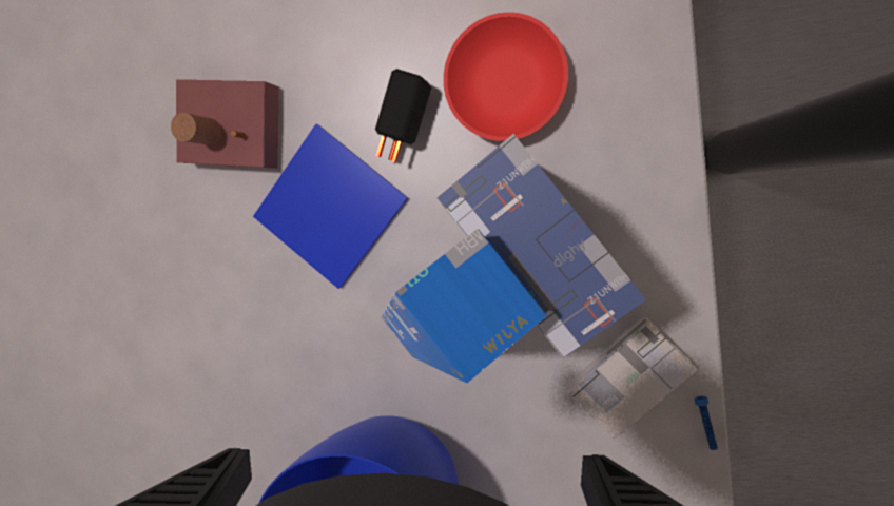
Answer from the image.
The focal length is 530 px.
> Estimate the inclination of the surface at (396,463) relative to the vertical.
3°
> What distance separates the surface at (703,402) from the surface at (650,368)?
0.051 metres
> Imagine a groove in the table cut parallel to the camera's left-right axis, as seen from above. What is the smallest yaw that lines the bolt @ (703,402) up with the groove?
74°
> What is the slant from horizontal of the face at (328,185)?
0°
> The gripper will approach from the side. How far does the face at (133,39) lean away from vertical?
90°
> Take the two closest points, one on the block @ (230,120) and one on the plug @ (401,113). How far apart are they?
0.093 metres
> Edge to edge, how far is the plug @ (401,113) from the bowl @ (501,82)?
0.013 metres
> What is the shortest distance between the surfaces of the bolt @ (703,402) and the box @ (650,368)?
0.023 metres
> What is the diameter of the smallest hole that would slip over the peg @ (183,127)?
0.021 metres
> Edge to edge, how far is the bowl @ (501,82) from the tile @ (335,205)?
0.072 metres
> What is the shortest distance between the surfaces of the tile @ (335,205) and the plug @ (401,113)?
0.016 metres
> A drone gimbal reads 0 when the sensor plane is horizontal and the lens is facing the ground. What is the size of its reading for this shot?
13°
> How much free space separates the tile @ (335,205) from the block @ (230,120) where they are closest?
0.008 metres
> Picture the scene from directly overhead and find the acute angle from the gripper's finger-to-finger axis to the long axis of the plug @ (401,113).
72°
